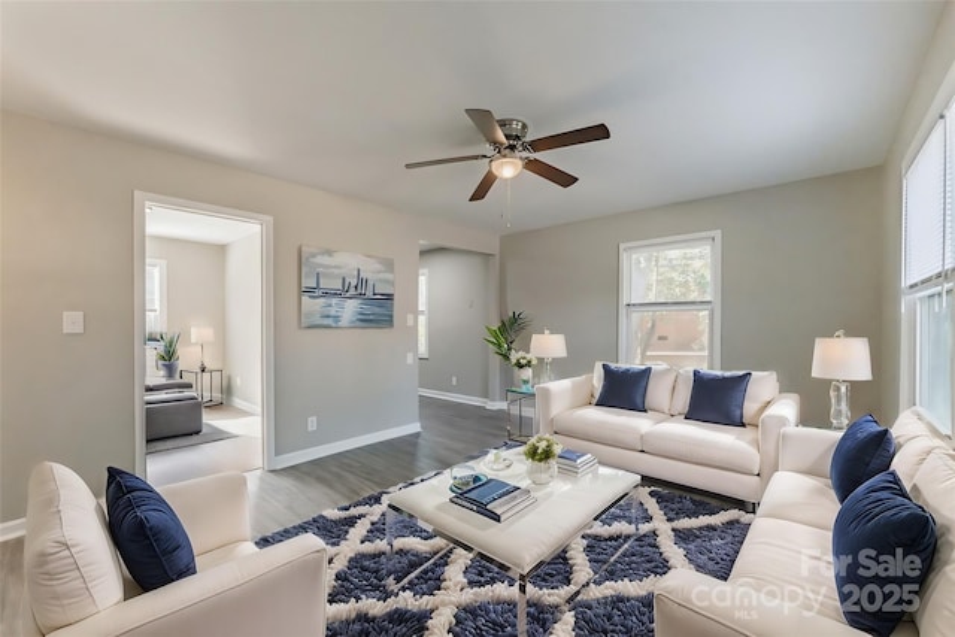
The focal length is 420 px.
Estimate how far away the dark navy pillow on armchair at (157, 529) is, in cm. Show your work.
Edge pixels: (111, 466), (170, 583)
Real size ≈ 36.8 cm
Size in pixels = √((170 - 111)² + (583 - 466)²) = 131 px
Depth = focal length × real size / size in pixels = 420 × 36.8 / 131 = 118.0 cm
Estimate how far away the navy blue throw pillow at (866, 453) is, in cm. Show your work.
Edge pixels: (830, 478), (892, 433)
Real size ≈ 32.0 cm
Size in pixels = √((892 - 830)² + (478 - 433)²) = 77 px
Depth = focal length × real size / size in pixels = 420 × 32.0 / 77 = 174.5 cm
